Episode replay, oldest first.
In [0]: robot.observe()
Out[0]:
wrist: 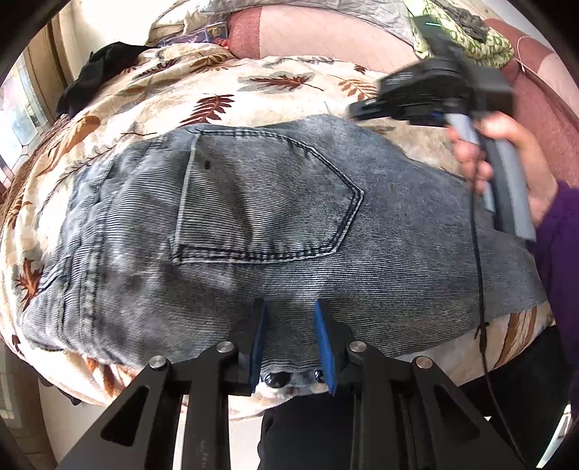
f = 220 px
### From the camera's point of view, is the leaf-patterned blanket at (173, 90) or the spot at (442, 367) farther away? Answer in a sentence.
Of the spot at (442, 367) and the leaf-patterned blanket at (173, 90), the one sitting further away is the leaf-patterned blanket at (173, 90).

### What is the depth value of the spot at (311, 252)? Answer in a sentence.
From where the picture was taken, the spot at (311, 252) is about 13.4 centimetres away.

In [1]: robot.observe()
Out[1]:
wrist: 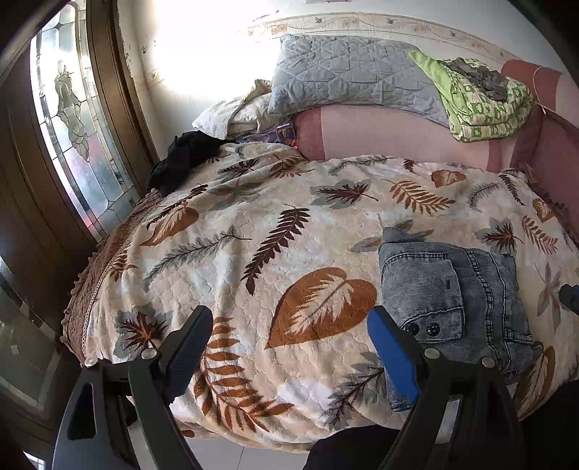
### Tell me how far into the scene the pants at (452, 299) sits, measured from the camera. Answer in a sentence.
The estimated depth of the pants at (452, 299) from the camera is 18.4 centimetres.

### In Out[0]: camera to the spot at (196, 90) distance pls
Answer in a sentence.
The depth of the spot at (196, 90) is 29.0 centimetres.

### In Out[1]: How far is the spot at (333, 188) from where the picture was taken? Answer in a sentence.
In camera coordinates, the spot at (333, 188) has a depth of 51.0 centimetres.

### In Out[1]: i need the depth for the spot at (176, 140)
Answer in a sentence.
The camera sees the spot at (176, 140) at a depth of 69.1 centimetres.

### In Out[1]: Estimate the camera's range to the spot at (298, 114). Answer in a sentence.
The z-distance from the camera to the spot at (298, 114) is 66.3 centimetres.

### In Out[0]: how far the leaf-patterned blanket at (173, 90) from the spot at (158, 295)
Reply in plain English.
Straight-line distance, the leaf-patterned blanket at (173, 90) to the spot at (158, 295): 38.9 centimetres.

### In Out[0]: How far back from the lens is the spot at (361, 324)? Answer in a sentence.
The distance from the camera to the spot at (361, 324) is 12.5 centimetres.

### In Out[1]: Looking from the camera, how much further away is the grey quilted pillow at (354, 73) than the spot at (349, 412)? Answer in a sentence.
The additional distance from the camera to the grey quilted pillow at (354, 73), beyond the spot at (349, 412), is 31.6 centimetres.

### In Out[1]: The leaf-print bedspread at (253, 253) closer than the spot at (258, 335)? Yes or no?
No.

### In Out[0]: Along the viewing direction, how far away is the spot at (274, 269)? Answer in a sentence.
The distance between the camera and the spot at (274, 269) comes out to 12.4 centimetres.

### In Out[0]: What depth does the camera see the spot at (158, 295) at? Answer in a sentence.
The spot at (158, 295) sits 9.6 centimetres from the camera.

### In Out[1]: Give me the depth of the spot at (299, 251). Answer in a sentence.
From the lens, the spot at (299, 251) is about 36.8 centimetres away.

